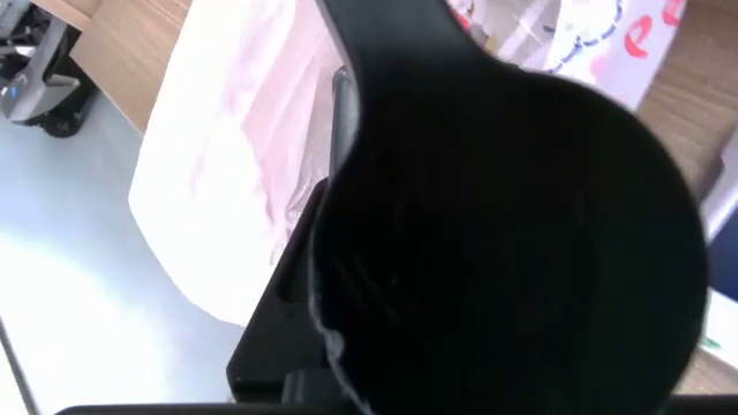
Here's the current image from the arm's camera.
Taking 56 cm as the threshold, is the spot at column 120, row 46 beyond it from the camera? Yes or no?

no

Taking 20 cm as the threshold, is the bag located at column 231, row 150 beyond it from the camera? Yes or no?

yes

Taking 37 cm as the threshold, is the spot at column 206, row 96 beyond it from the camera? Yes or no?

no

Taking 260 cm as the threshold, is the spot at column 27, row 195 beyond it from the camera? Yes or no?

no

Taking 20 cm as the threshold, is the spot at column 288, row 202 beyond it from the camera? Yes or no?

yes

Taking 310 cm as the threshold, is the spot at column 91, row 92 beyond it from the camera? Yes or no?

no

